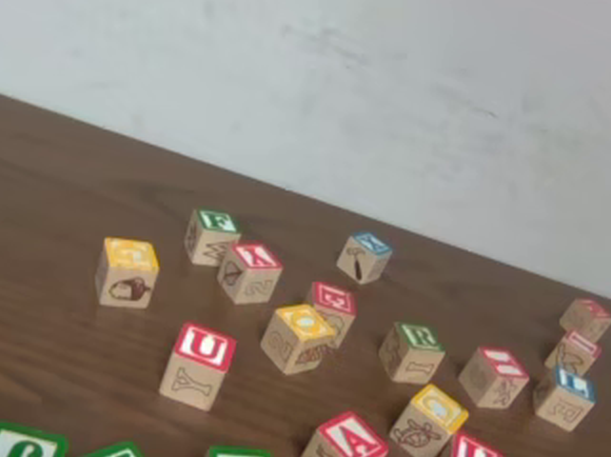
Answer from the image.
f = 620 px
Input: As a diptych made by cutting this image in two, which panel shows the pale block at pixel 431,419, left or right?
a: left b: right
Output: b
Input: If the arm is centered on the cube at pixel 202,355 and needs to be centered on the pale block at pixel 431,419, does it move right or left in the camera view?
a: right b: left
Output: a
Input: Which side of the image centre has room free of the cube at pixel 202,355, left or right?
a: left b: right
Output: b
